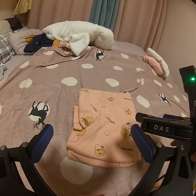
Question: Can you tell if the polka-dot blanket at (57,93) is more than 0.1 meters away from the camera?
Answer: yes

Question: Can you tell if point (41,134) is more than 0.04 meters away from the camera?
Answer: yes

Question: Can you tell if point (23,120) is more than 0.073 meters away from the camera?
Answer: yes

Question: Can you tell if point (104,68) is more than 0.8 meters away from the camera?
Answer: no

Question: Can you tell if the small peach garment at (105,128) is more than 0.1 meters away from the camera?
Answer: yes

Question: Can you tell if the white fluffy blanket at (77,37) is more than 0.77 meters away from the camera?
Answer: no

